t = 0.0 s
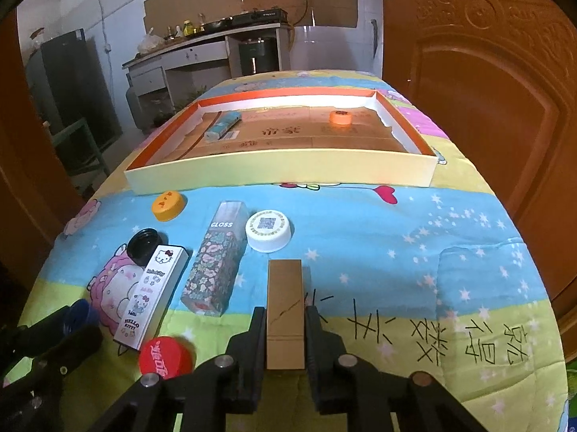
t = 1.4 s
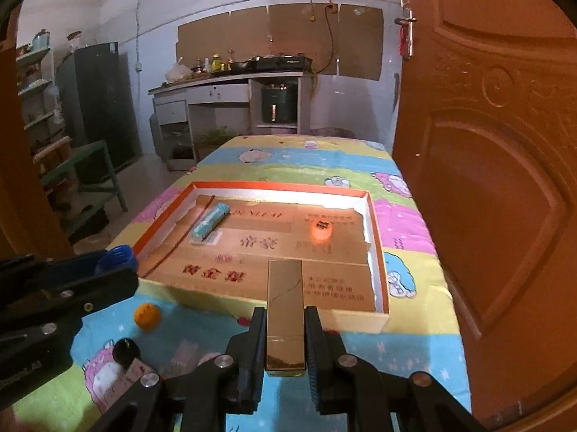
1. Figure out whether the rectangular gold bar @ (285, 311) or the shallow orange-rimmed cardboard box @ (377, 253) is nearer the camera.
rectangular gold bar
